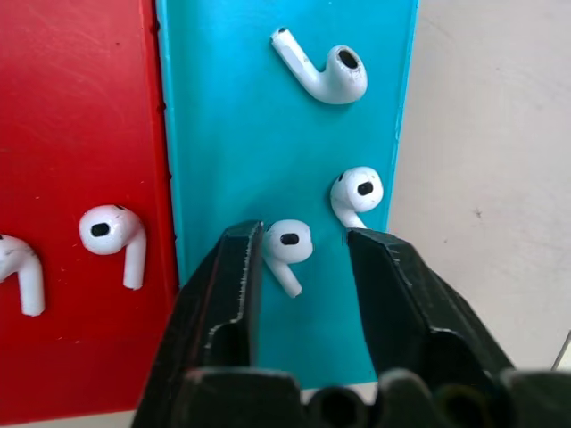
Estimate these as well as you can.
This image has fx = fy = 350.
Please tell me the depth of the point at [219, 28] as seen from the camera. 98 millimeters
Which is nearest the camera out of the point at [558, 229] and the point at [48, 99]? the point at [48, 99]
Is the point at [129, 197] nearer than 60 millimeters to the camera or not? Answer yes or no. no
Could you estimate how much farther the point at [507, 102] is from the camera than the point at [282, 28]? 28 millimeters
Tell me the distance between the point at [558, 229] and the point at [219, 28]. 159 millimeters
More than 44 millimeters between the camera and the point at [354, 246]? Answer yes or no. yes
